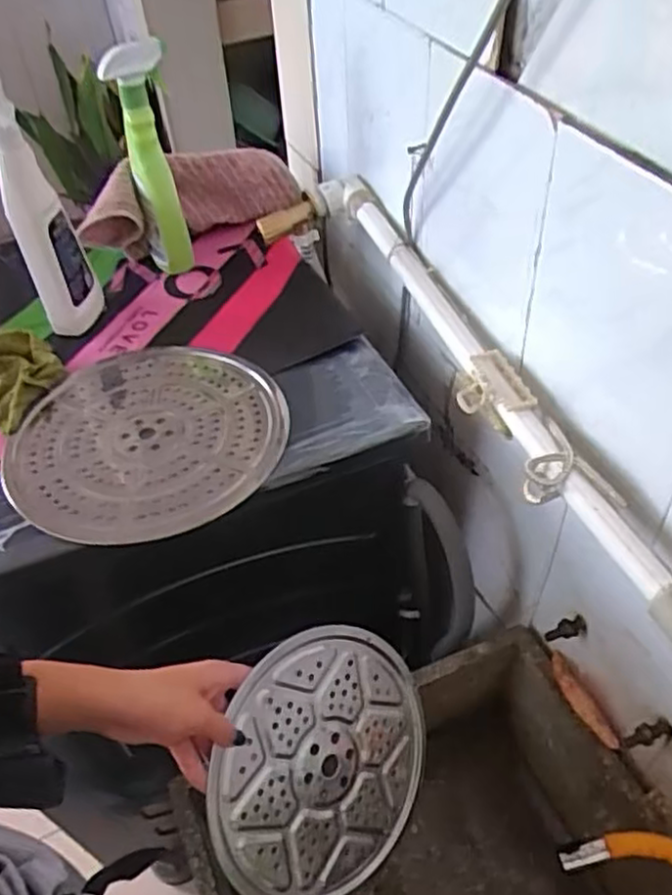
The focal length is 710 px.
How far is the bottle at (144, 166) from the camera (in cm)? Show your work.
Endpoints: (131, 41), (166, 274)
True span ~ 26.8 cm
Span in pixels = sqrt((166 - 131)**2 + (274 - 41)**2) = 236 px
Distance from the camera = focal length * true span / span in pixels = 710 * 26.8 / 236 = 80.6 cm
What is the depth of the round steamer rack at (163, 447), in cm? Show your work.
Endpoints: (1, 488), (286, 401)
True span ~ 29.9 cm
Span in pixels = sqrt((286 - 1)**2 + (488 - 401)**2) = 298 px
Distance from the camera = focal length * true span / span in pixels = 710 * 29.9 / 298 = 71.2 cm
